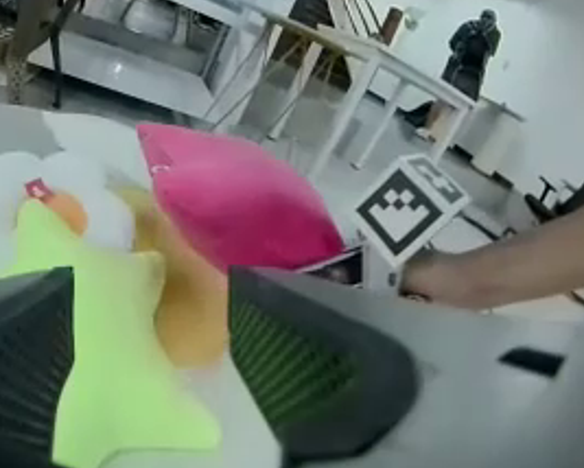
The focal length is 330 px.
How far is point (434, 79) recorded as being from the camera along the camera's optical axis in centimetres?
164.0

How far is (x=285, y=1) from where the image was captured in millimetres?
1499

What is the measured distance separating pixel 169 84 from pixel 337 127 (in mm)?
856

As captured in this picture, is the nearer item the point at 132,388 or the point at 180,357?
the point at 132,388

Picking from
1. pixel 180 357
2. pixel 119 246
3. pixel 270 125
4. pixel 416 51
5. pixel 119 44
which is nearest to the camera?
pixel 180 357

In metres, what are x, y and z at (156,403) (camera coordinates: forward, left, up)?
(0.323, 0.118, -0.177)

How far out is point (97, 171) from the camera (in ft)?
1.805

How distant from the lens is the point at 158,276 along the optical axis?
43.1 cm

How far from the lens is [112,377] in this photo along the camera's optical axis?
0.958 ft

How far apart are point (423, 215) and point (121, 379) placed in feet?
0.969

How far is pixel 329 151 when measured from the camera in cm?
166.5

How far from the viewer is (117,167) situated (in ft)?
2.118

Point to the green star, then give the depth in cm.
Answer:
(112,368), 29.5 cm

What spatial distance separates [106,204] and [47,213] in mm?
142

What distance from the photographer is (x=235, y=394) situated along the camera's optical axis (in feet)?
1.510

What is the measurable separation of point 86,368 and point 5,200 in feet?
1.085

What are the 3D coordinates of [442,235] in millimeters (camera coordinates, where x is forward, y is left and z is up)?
(2381, -996, -47)

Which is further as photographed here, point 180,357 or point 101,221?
point 101,221
